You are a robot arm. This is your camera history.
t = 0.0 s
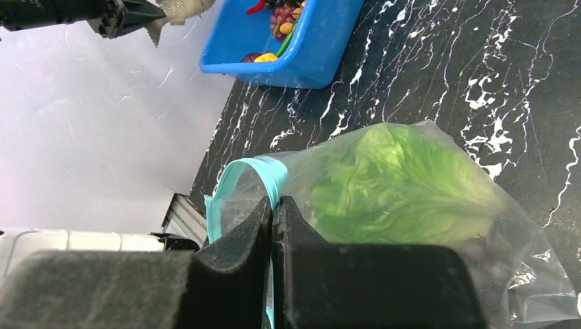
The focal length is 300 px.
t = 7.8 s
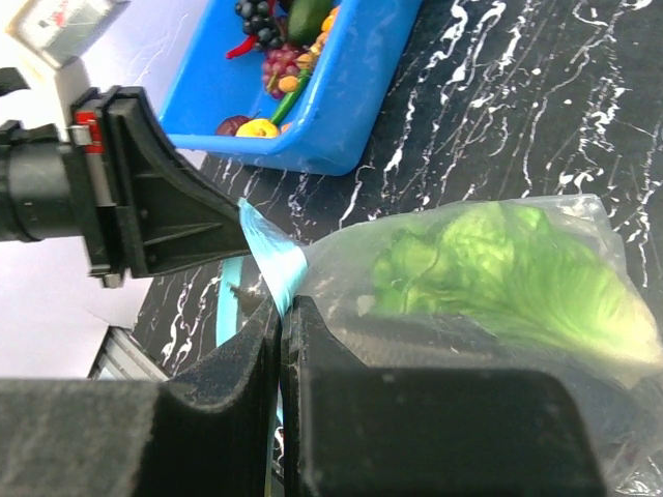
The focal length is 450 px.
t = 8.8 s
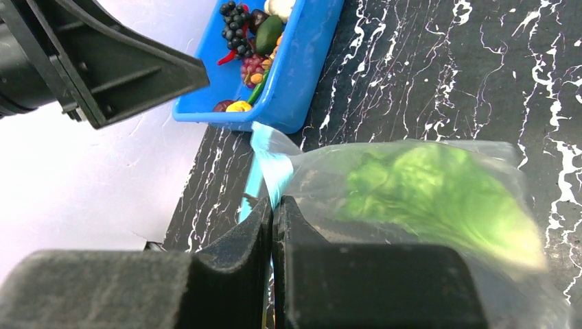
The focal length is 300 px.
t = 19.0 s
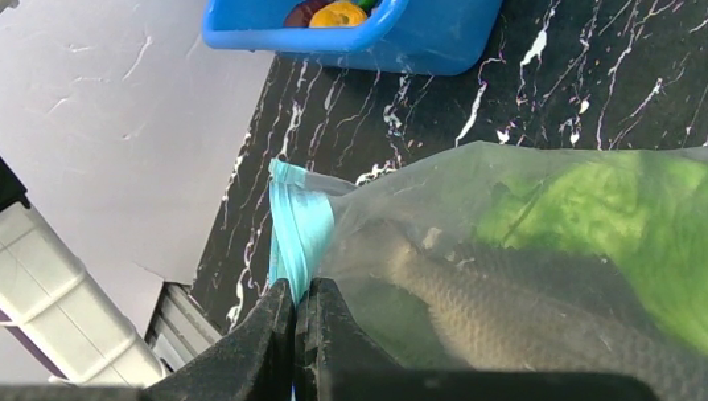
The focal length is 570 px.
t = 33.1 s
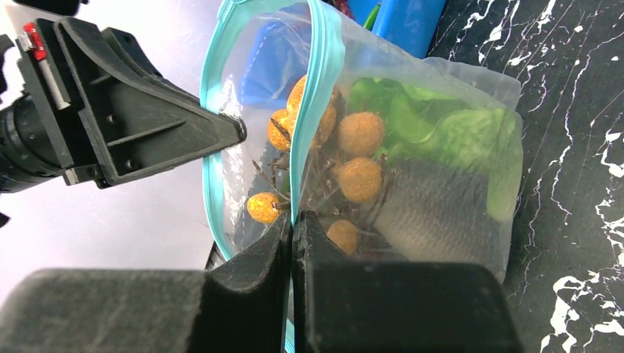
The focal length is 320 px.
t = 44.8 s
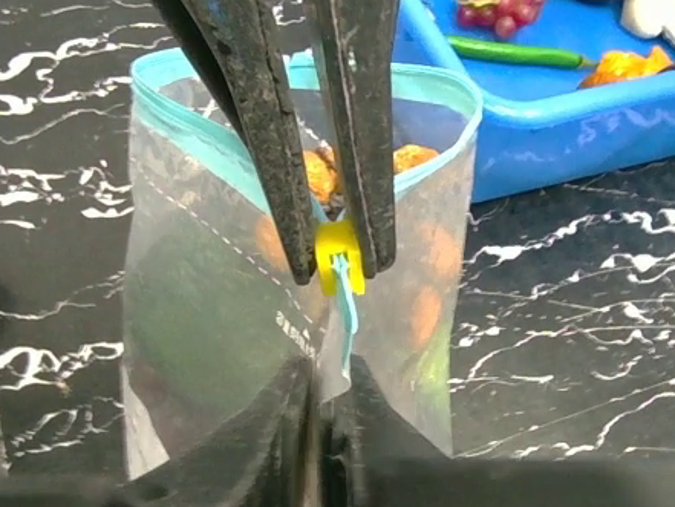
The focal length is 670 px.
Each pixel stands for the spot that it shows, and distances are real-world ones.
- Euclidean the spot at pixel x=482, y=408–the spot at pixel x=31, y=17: 0.473 m
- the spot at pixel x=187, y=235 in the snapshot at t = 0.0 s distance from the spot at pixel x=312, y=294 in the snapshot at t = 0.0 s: 0.732 m
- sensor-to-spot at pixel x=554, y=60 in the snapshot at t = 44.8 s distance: 0.591 m
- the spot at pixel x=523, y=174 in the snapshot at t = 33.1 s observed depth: 0.317 m
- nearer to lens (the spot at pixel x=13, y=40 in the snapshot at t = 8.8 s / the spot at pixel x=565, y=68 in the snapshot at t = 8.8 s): the spot at pixel x=13, y=40 in the snapshot at t = 8.8 s
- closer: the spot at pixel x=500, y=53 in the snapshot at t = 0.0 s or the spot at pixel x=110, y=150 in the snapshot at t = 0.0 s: the spot at pixel x=500, y=53 in the snapshot at t = 0.0 s
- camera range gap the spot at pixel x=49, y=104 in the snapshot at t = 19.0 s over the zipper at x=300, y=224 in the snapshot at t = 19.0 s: 0.480 m
